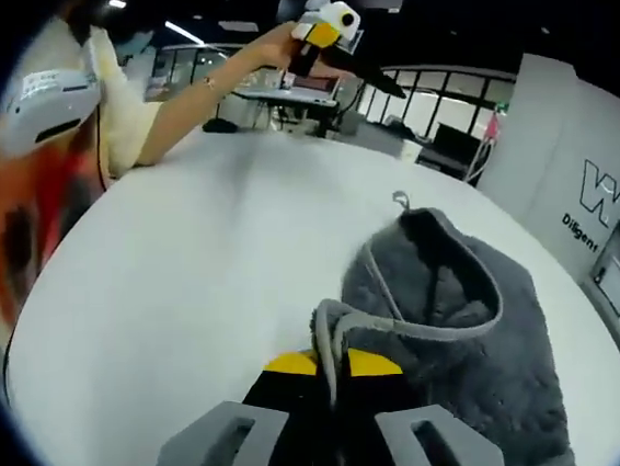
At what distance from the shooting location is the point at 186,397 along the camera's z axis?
86mm

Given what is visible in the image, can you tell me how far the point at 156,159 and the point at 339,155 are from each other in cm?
43.3

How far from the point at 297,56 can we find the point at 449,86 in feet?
15.379

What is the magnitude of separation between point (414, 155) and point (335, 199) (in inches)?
21.92

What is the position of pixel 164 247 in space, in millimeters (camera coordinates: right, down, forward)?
(-126, 11, 173)

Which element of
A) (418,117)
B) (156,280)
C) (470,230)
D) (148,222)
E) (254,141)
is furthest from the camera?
(418,117)

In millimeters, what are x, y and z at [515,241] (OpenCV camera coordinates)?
(545, 16, 440)

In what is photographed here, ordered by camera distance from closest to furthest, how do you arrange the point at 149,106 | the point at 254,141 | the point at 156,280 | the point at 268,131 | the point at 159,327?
the point at 159,327, the point at 156,280, the point at 149,106, the point at 254,141, the point at 268,131

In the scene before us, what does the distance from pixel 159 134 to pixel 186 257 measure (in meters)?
0.246

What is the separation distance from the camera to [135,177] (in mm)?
263

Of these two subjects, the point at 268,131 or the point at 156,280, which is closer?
the point at 156,280

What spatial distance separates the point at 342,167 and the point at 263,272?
0.367 meters

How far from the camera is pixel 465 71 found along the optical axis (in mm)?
2654

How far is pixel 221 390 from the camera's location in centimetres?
9.6

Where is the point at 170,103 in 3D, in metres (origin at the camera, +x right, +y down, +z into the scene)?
(-0.219, -0.202, 0.271)

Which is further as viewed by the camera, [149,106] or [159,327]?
[149,106]

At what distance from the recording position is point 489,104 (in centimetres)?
243.1

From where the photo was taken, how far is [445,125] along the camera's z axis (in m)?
3.138

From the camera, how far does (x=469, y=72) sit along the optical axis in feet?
8.479

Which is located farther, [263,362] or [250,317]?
[250,317]

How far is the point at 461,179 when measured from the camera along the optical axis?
226.9 centimetres

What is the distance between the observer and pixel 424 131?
3.979 m

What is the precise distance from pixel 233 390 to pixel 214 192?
231mm
